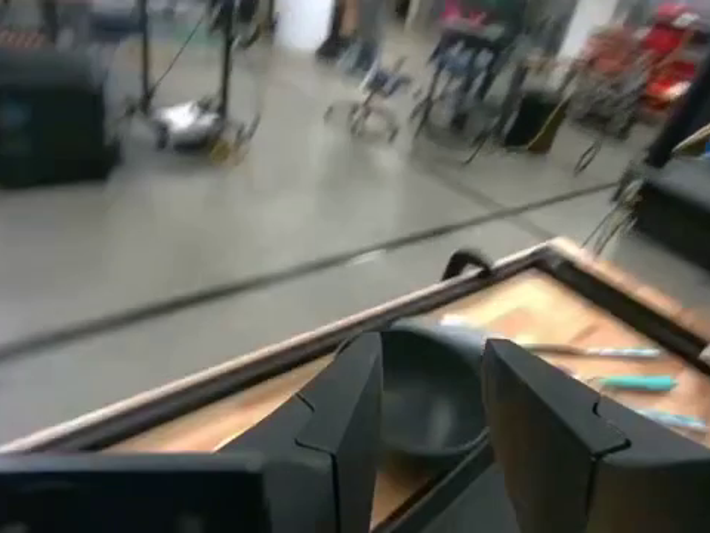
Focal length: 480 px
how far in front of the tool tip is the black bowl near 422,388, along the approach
about 30.0 cm
